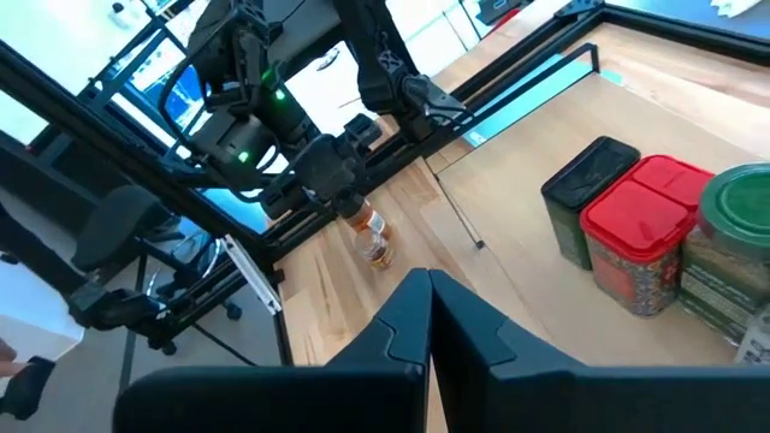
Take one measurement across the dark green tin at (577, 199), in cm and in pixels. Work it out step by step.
True size ≈ 8.2 cm
Opposite edges: (558, 244), (606, 136)
Size in the image = √((606 - 558)² + (244 - 136)²) = 118 px
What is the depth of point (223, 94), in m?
0.407
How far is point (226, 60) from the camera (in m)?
0.397
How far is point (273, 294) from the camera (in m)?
0.648
